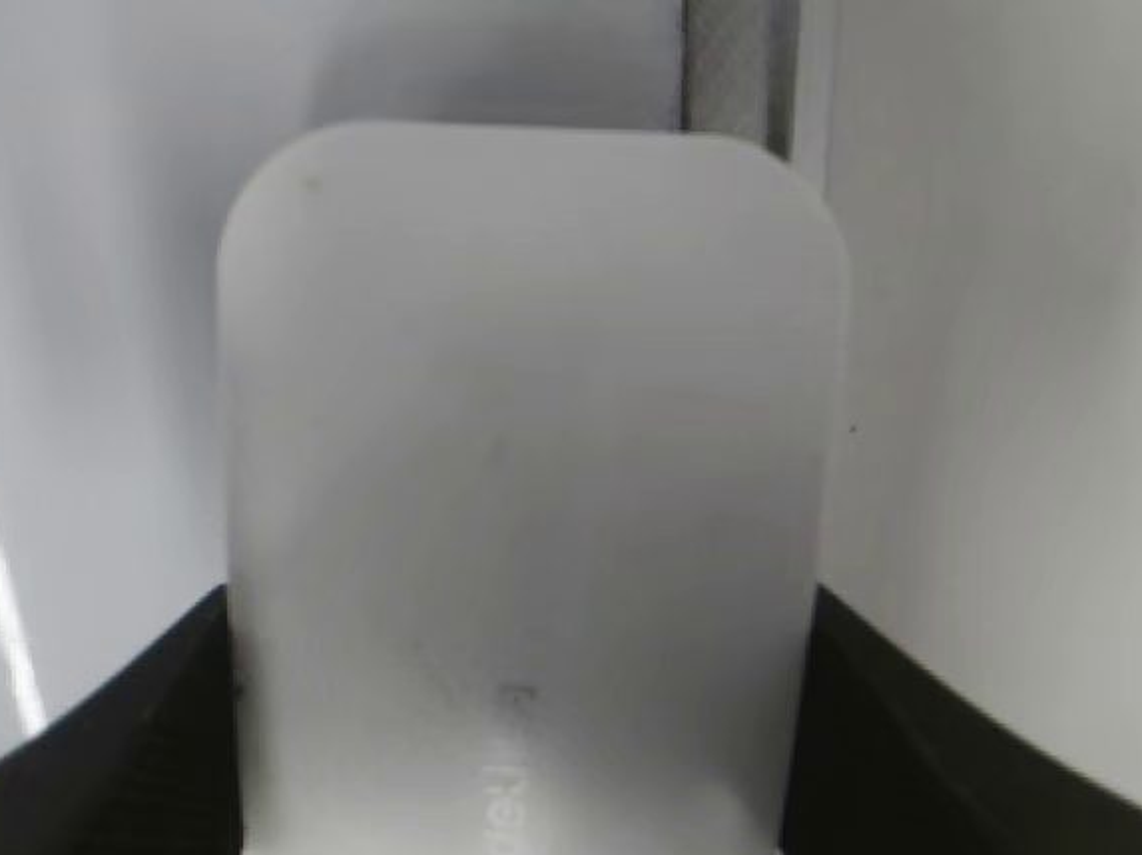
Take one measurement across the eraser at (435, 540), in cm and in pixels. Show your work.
True size ≈ 6.2 cm
Edges: (230, 540), (816, 540)
Apparent size = 816 - 230 = 586 px
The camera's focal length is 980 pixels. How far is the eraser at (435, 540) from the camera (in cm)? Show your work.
Distance = focal length * true size / apparent size = 980 * 6.2 / 586 = 10.4 cm
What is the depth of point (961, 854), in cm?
7.2
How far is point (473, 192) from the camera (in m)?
0.095
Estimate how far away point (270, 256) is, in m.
0.096
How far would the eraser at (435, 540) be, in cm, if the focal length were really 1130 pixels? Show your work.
Distance = focal length * true size / apparent size = 1130 * 6.2 / 586 = 12.0 cm
